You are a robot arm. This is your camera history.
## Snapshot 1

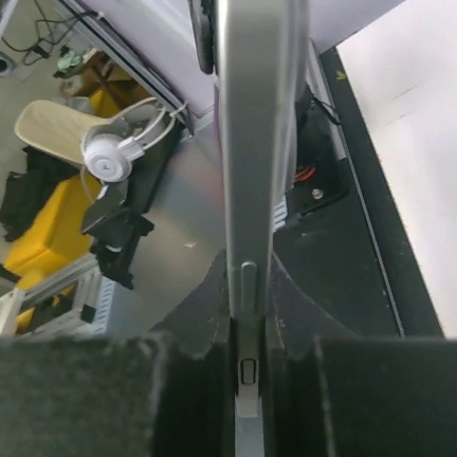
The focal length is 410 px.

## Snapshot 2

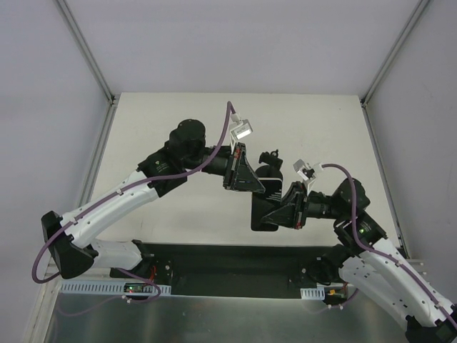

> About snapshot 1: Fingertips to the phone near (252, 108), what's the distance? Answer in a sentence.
I estimate 9.7 centimetres.
